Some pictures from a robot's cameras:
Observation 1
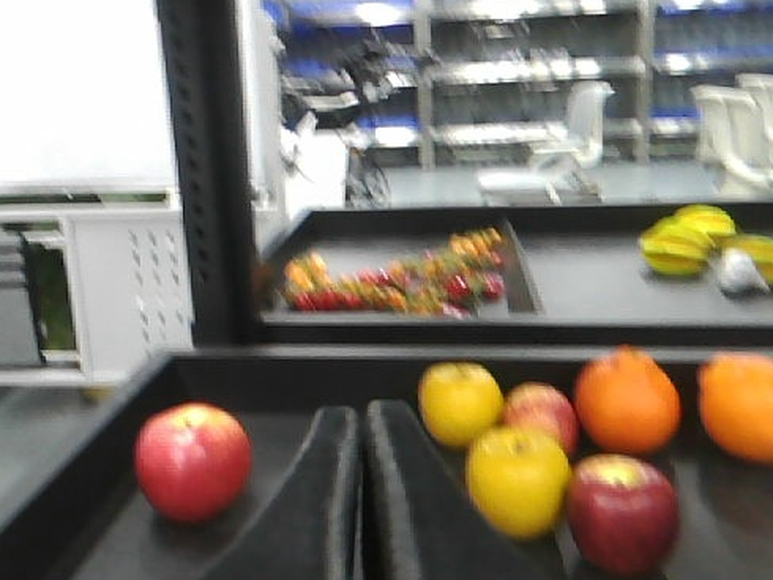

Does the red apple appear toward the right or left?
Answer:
Left.
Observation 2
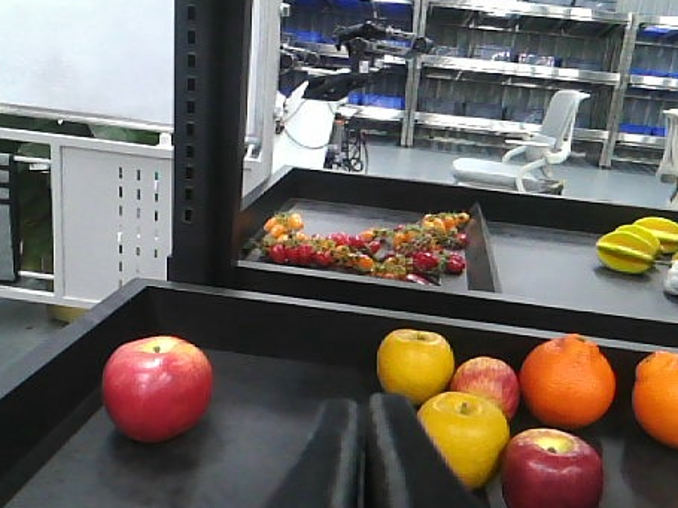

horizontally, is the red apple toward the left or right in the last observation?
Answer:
Left.
